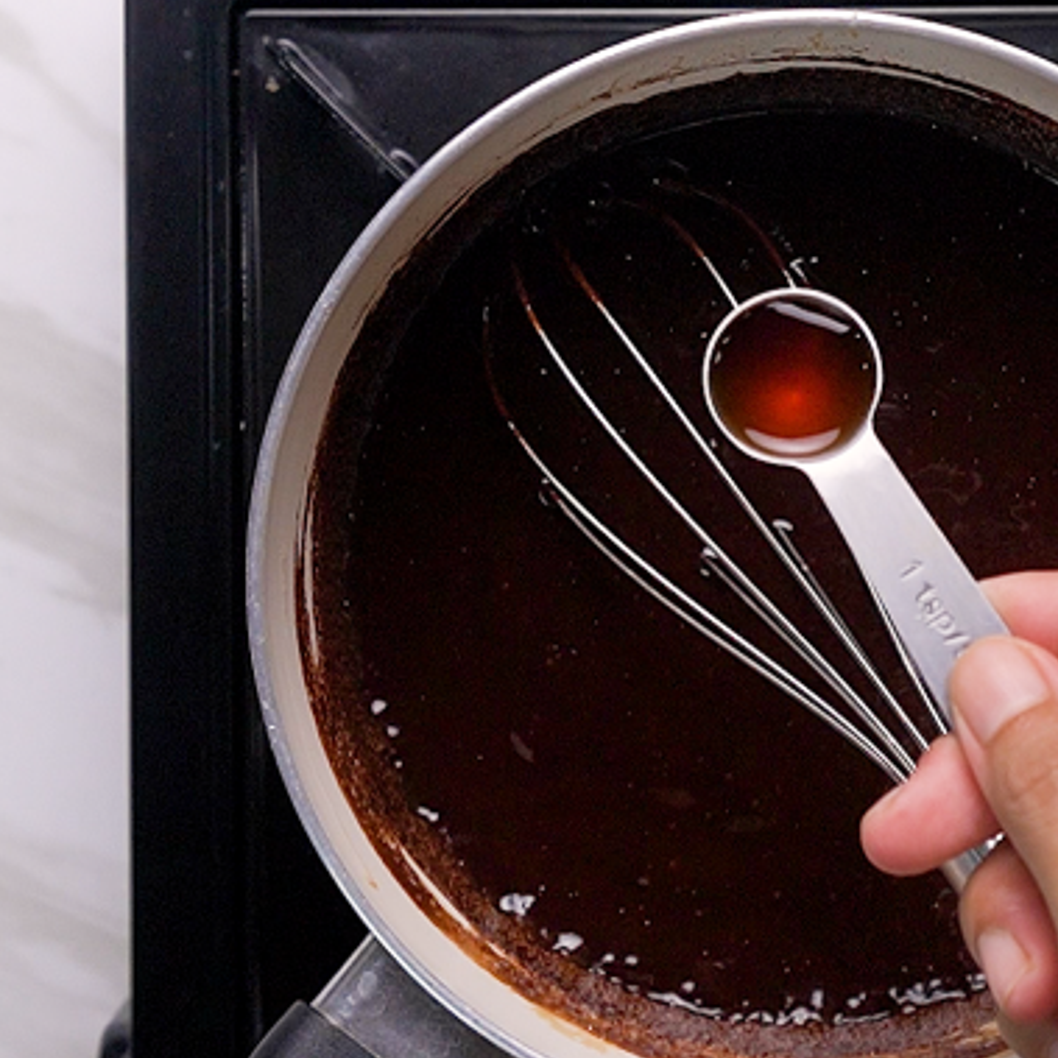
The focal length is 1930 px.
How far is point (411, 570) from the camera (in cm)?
36.5
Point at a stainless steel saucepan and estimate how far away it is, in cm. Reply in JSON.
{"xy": [420, 958], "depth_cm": 32.9}
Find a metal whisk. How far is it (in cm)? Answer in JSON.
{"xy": [668, 456], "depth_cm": 36.2}
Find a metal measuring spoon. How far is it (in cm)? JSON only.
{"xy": [830, 439], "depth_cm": 35.0}
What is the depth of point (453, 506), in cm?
36.4
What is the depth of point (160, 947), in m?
0.360
